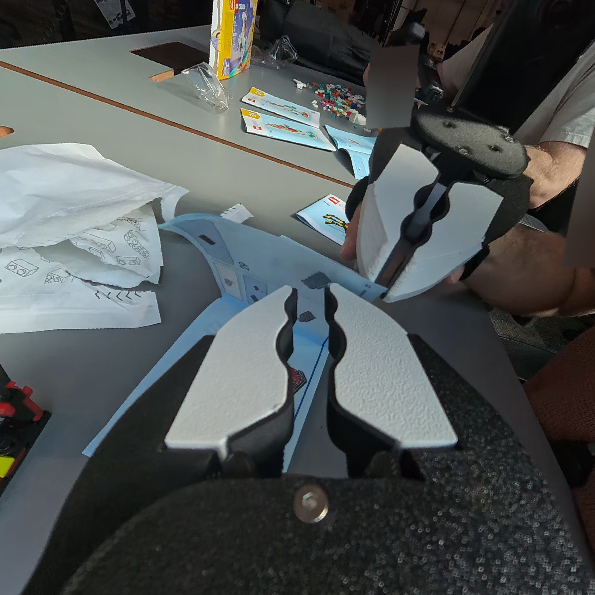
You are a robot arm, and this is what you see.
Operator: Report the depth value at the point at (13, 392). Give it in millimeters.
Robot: Approximately 135 mm.
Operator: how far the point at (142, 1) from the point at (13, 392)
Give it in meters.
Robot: Approximately 4.54 m.
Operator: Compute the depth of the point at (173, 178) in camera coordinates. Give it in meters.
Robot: Approximately 0.36 m.
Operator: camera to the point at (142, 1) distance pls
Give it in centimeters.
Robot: Approximately 315 cm.
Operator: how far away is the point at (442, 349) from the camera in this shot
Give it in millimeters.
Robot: Approximately 275 mm.
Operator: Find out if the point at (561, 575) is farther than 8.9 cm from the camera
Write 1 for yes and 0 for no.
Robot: 0
